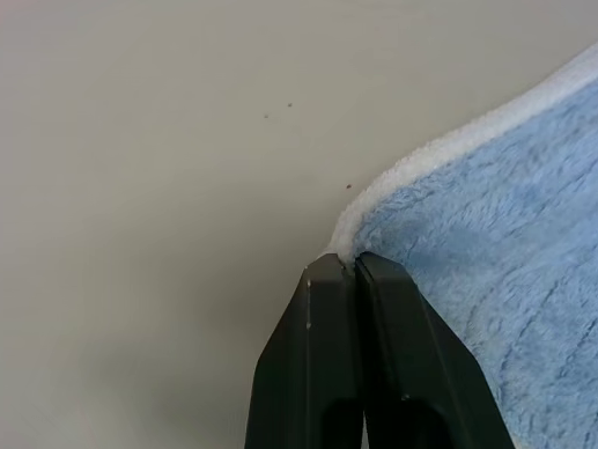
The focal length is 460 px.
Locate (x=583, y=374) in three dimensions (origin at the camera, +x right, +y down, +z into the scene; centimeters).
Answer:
(6.0, 3.2, 9.5)

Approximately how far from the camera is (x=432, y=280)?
10.2cm

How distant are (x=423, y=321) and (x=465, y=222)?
42mm

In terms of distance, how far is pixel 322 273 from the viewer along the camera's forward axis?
0.08 meters

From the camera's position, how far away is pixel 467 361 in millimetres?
65

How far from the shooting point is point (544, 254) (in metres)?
0.11

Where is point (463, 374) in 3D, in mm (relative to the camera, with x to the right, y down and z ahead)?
(23, 21, 63)

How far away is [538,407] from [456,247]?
3.7 cm

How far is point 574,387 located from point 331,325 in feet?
0.20

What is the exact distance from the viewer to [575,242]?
109mm

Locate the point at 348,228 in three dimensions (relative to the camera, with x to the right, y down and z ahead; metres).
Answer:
(0.009, 0.001, 0.087)

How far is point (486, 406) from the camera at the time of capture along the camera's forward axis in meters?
0.06

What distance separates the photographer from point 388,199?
93 mm

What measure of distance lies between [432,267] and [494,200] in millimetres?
22

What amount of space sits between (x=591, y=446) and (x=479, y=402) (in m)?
0.05

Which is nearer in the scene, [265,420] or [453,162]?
[265,420]

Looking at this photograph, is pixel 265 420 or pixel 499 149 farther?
pixel 499 149

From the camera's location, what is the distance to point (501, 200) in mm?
106

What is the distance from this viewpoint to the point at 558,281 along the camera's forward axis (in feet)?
0.34

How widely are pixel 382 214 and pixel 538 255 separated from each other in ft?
0.14
